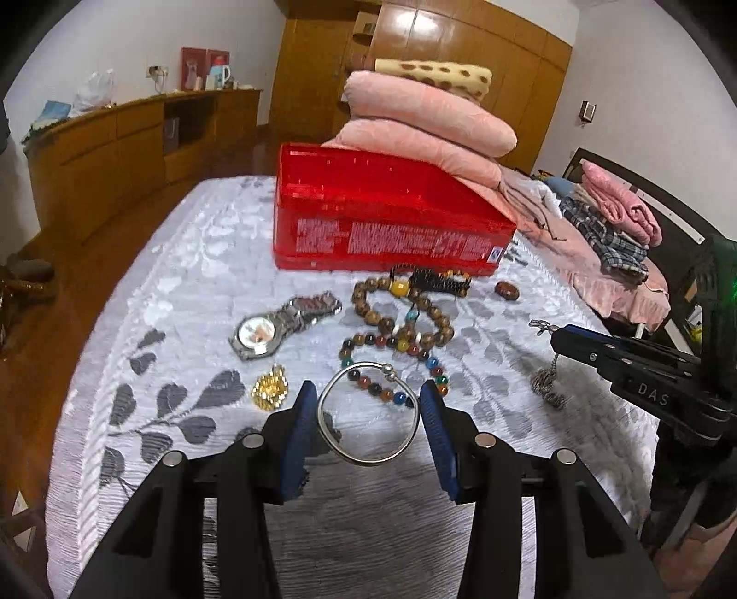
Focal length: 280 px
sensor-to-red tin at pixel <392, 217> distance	8.8 inches
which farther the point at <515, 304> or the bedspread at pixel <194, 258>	The point at <515, 304>
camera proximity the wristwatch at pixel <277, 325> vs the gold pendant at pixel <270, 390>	The gold pendant
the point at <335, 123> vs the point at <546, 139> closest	The point at <546, 139>
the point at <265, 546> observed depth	1.7 inches
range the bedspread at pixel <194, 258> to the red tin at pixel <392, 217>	7.1 inches
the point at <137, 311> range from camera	6.3 inches
